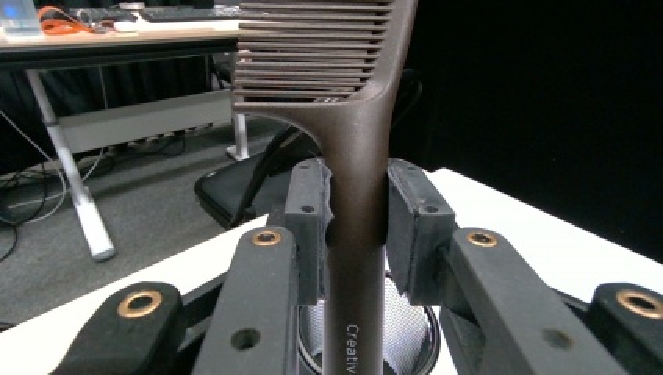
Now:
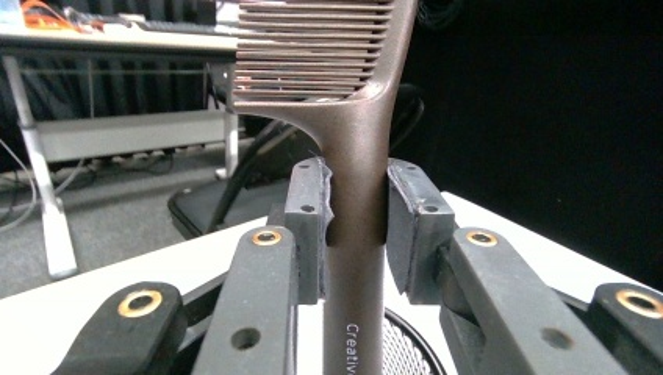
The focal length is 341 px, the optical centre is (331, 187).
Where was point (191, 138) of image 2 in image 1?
[200, 119]
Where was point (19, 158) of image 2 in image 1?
[45, 152]
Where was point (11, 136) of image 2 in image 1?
[34, 131]
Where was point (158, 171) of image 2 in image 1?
[172, 153]
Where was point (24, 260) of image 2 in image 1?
[66, 245]
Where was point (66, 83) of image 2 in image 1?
[76, 77]
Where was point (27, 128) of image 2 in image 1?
[51, 125]
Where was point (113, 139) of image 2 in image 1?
[128, 127]
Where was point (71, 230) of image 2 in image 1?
[102, 215]
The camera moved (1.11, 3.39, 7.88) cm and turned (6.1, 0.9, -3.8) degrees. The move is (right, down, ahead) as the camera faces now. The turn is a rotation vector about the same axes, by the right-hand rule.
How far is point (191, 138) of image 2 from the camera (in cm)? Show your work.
In image 1: (200, 119)
Lens distortion: small
Without the rotation = (200, 119) rotated by (-6.1, -0.9, 3.8) degrees = (200, 147)
Parallax in x = 200 − 191 = 9 px, too small to triangulate
Depth by eye ≈ 155.2 cm
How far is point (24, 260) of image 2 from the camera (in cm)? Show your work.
In image 1: (66, 245)
Lens distortion: small
Without the rotation = (66, 245) rotated by (-6.1, -0.9, 3.8) degrees = (47, 265)
Parallax in x = 47 − 24 = 23 px
Pixels from centre = 47 − 331 = -284 px
Depth = (focal length × move right − pixels from centre × move ahead) / parallax = (341 × 1.11 − (-284) × 7.88) / 23 = (378.51 − (-2237.92)) / 23 = 2616.43 / 23 = 113.8 cm
